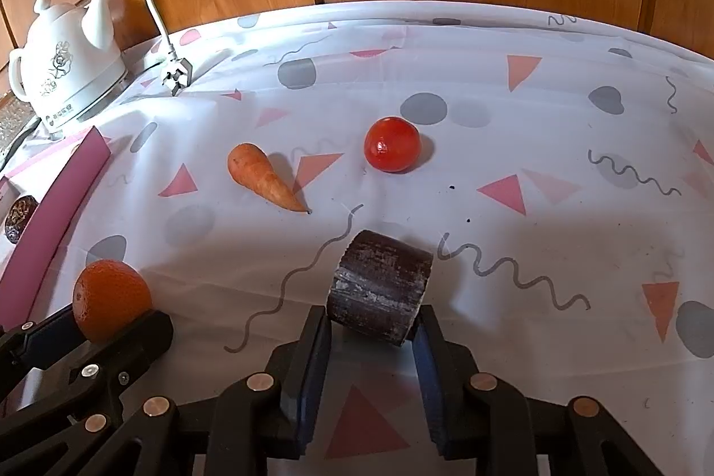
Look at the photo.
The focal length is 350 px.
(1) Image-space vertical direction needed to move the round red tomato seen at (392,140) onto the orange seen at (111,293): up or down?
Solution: down
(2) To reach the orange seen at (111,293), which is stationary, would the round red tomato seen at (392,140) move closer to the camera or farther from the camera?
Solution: closer
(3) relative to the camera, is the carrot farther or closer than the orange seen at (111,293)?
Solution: farther
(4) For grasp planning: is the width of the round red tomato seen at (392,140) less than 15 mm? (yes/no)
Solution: No.
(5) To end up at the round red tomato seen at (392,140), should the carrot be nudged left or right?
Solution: right
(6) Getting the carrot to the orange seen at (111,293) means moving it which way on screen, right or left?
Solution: left
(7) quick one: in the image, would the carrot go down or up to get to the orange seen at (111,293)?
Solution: down
